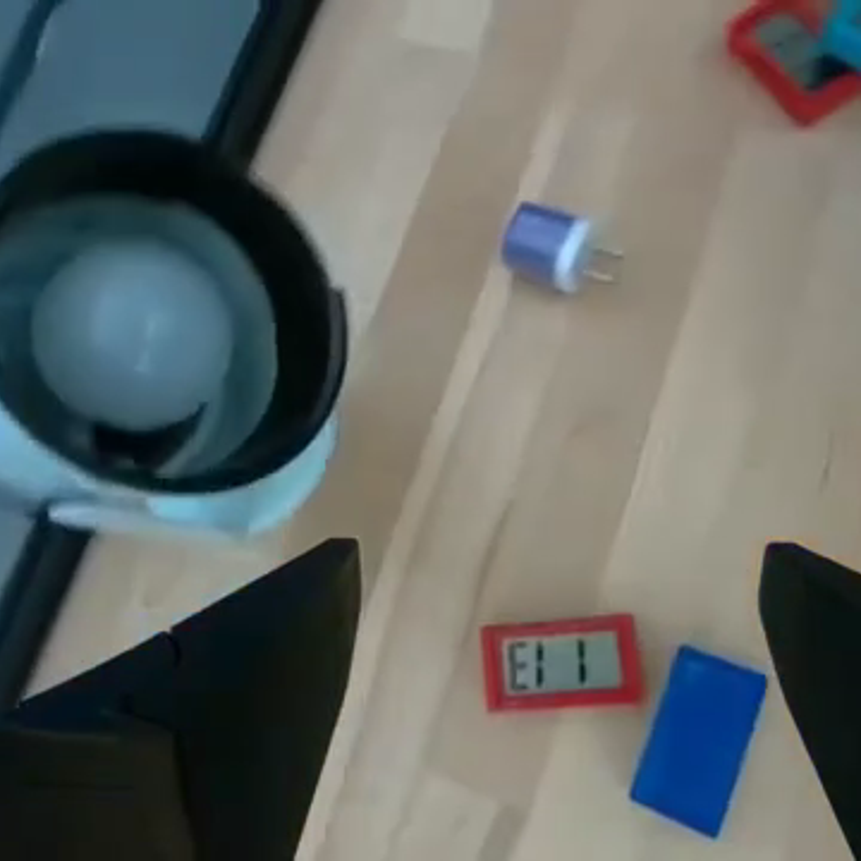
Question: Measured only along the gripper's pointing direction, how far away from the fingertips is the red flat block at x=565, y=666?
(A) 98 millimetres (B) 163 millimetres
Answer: (B)

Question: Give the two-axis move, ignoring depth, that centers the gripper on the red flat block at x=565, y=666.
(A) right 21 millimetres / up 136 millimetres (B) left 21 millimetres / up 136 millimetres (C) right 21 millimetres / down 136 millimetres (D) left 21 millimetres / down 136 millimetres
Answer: (C)

